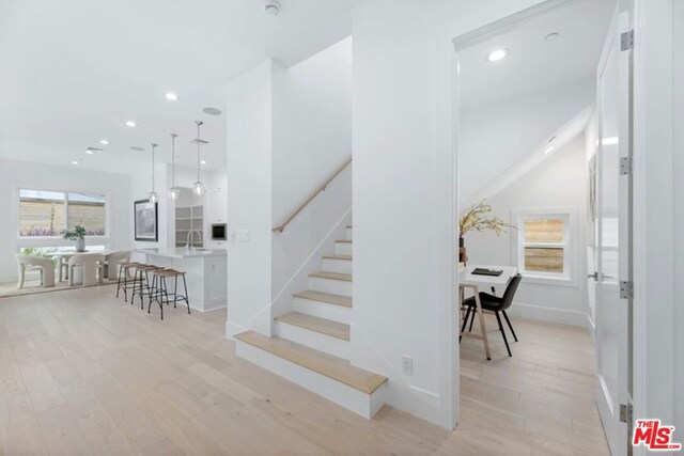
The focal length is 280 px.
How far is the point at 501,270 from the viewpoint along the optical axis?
3256mm

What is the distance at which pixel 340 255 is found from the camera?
3270 millimetres

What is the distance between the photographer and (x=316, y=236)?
3324 mm

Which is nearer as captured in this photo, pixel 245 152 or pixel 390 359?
pixel 390 359

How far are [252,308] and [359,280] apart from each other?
1398 mm

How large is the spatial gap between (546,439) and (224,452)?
1864 mm

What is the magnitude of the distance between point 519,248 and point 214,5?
178 inches

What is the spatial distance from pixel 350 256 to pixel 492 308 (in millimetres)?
1538

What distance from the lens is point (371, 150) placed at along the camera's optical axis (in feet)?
6.73

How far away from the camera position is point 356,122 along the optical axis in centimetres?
214

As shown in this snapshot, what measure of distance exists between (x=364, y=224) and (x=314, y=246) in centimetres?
132

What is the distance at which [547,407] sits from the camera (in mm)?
1972

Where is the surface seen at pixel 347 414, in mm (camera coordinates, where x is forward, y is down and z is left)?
(1878, 1242, -39)

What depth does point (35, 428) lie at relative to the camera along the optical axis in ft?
5.71

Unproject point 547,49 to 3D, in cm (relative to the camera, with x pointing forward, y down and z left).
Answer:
(247, -156, -180)

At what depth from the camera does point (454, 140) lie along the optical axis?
5.70 ft

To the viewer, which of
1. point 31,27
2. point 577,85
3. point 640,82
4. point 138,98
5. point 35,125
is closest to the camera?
point 640,82

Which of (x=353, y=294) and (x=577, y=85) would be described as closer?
(x=353, y=294)

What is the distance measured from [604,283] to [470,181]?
197 cm

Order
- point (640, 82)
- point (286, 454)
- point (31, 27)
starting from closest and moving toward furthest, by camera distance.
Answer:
point (640, 82) → point (286, 454) → point (31, 27)

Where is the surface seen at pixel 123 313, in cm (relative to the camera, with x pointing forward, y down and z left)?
(415, 126, 321)

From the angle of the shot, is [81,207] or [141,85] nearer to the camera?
[141,85]

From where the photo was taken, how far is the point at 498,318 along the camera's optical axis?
9.53 ft
